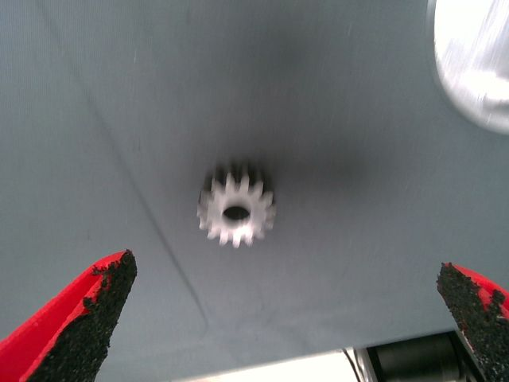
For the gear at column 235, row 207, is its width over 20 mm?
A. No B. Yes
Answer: B
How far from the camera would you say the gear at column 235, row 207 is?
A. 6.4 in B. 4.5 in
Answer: A
